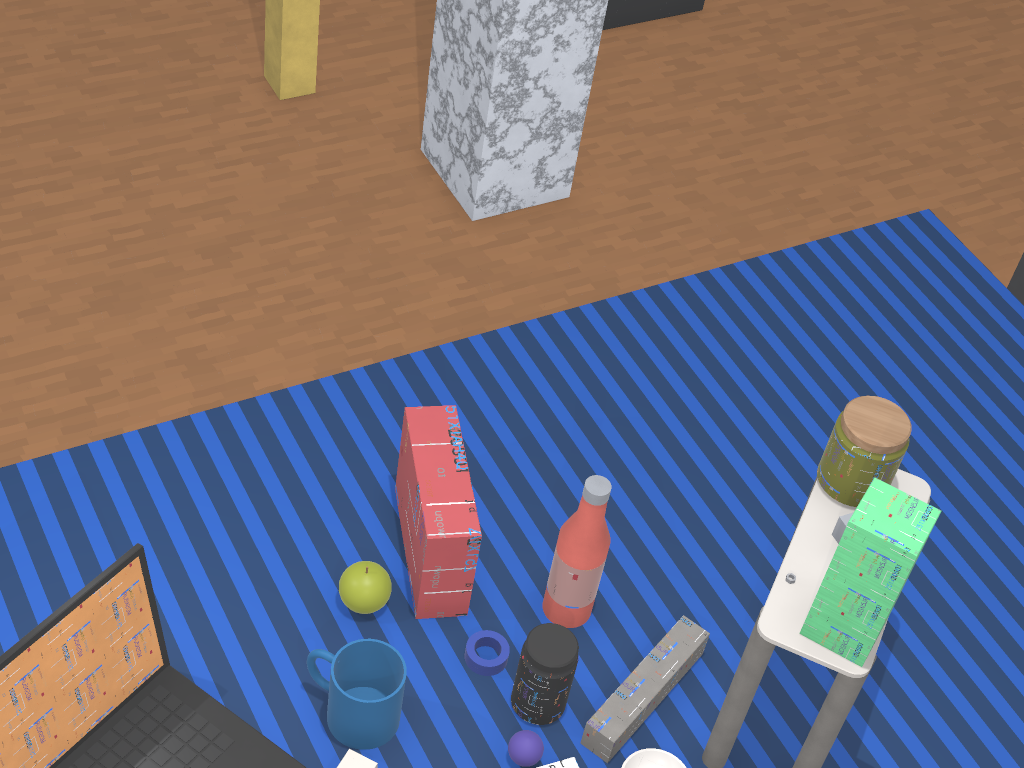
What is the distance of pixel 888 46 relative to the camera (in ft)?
13.782

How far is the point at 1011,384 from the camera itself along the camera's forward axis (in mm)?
2354

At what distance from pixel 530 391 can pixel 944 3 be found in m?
2.649

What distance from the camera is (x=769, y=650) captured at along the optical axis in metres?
1.680

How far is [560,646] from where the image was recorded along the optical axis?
5.882 ft

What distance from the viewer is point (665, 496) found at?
6.963 ft

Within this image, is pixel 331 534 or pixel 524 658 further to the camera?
pixel 331 534

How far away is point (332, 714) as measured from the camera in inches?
70.60

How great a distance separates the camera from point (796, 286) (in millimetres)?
2442

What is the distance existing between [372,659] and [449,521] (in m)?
0.176

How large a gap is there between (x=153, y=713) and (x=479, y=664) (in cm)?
37.0

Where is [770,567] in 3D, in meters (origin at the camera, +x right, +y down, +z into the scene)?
(0.327, 0.232, 2.063)

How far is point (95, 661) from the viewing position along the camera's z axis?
1.721 metres

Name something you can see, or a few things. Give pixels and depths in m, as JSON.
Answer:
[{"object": "jar", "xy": [863, 448], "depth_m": 1.707}, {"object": "mug", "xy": [362, 680], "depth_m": 1.851}]

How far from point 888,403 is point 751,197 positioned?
2.012m

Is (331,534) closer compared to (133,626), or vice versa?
(133,626)

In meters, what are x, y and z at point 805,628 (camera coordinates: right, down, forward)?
(0.294, 0.245, 1.634)

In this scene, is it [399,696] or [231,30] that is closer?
[399,696]
